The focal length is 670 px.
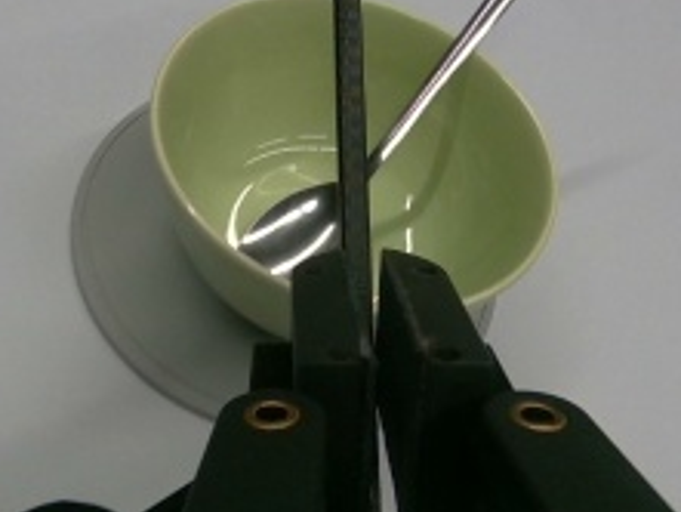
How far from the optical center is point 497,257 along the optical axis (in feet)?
0.69

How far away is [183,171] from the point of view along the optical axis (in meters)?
0.21

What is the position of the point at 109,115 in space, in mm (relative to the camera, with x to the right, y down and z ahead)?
(-94, -57, 266)

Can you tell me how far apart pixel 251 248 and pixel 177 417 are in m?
0.06

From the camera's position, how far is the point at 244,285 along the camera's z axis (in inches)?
6.88

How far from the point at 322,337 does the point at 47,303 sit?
163 millimetres

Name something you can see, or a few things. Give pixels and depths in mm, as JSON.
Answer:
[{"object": "green bowl", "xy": [485, 183], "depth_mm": 236}, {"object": "spoon", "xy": [294, 223], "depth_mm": 217}]

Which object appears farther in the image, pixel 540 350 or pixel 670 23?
pixel 670 23

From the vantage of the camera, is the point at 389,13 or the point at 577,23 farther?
the point at 577,23

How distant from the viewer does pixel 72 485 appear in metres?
0.19

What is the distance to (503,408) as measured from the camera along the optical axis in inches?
2.90

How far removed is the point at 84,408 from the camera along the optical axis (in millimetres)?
201

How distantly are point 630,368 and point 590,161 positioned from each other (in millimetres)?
108

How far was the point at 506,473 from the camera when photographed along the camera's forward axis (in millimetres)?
66

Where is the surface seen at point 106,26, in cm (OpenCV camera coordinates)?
(-10.5, -10.2, 29.3)

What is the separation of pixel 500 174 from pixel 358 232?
0.437 feet

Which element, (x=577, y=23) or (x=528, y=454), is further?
(x=577, y=23)

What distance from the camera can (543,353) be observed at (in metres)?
0.26
